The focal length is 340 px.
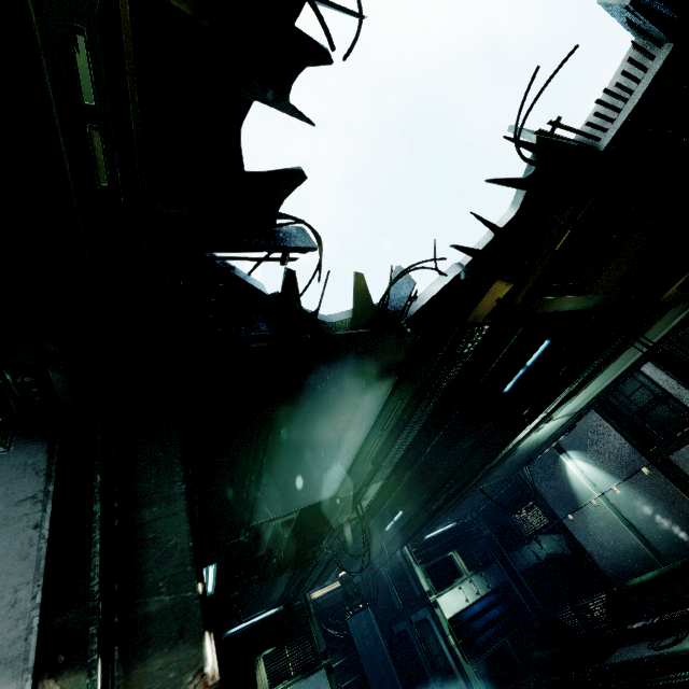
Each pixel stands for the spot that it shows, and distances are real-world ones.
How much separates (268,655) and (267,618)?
2.58 feet

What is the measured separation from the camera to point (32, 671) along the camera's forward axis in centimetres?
102

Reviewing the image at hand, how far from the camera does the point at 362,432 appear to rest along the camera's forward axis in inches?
170

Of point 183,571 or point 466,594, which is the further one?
point 466,594

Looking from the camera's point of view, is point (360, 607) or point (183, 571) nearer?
point (183, 571)

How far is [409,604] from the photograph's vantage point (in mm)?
12078

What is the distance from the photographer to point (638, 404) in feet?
28.3

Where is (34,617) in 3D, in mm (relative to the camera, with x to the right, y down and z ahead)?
(-986, 870, 1098)

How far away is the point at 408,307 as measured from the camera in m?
3.18

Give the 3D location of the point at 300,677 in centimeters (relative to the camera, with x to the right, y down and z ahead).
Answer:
(-114, 871, 901)

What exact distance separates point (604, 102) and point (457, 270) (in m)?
1.46

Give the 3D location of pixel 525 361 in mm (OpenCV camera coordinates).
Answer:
(3258, 300, 6188)

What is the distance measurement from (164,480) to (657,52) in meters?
3.88

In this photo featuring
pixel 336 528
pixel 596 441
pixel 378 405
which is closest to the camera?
pixel 378 405

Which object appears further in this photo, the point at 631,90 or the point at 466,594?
the point at 466,594

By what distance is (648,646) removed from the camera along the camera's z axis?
24.7 ft

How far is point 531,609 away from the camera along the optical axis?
37.7ft

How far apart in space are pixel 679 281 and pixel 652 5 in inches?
188

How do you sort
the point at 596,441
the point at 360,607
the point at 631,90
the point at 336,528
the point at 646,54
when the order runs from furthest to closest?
the point at 360,607 → the point at 596,441 → the point at 336,528 → the point at 631,90 → the point at 646,54

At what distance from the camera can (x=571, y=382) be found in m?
6.64

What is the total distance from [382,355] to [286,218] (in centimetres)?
172

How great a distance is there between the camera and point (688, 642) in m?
6.78

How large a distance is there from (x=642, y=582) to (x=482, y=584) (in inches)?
195
